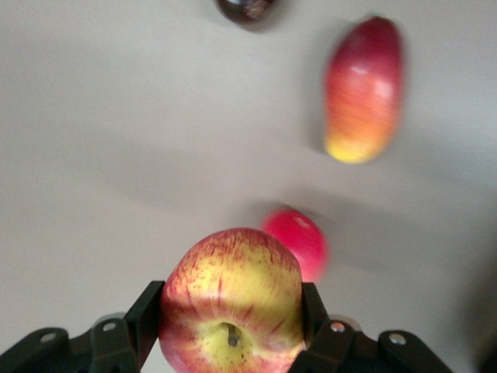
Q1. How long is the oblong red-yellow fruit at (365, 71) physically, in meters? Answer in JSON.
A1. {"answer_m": 0.117}

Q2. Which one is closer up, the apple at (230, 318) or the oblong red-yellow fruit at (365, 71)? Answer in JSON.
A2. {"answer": "apple"}

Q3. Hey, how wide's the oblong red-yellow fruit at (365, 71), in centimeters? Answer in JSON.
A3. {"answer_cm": 6.2}

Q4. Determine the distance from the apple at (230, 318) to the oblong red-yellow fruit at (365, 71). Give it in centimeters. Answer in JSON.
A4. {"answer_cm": 20.6}

